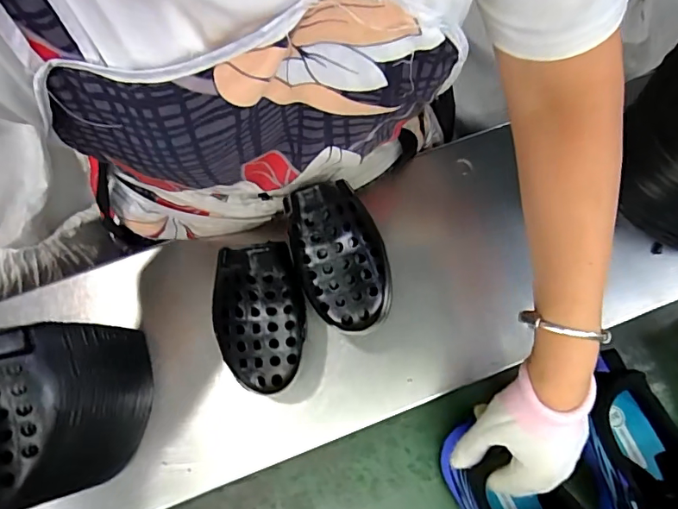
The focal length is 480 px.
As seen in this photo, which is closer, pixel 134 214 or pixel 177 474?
pixel 177 474

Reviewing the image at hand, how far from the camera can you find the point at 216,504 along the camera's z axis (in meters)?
0.443

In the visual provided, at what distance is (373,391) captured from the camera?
451mm

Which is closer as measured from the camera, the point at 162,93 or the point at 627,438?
the point at 162,93

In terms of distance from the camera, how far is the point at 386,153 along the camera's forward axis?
1.580 feet

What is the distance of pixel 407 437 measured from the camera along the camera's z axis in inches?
18.56

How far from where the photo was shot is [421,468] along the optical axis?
465 mm

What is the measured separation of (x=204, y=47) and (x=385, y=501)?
41.5 centimetres

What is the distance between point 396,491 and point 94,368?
0.962 feet

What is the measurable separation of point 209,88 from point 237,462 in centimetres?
34.0

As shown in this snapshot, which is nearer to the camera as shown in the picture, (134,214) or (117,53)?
(117,53)

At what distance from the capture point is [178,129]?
0.254 metres

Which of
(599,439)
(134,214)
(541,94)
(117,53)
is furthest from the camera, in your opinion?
(134,214)

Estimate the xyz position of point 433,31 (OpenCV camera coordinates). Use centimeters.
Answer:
(5.0, -11.7, 25.3)

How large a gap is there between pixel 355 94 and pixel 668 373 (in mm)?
441

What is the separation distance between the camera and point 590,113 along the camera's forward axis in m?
0.321

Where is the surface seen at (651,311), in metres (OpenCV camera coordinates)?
(0.332, 0.061, 0.510)

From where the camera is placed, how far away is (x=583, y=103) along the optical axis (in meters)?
0.321

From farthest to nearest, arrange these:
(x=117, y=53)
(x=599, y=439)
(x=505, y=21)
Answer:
(x=599, y=439)
(x=505, y=21)
(x=117, y=53)

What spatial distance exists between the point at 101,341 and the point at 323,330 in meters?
0.194

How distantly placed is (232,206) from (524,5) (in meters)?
0.283

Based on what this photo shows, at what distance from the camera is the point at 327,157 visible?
0.355 meters

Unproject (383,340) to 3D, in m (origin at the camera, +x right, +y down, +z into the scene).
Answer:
(0.043, 0.083, 0.468)
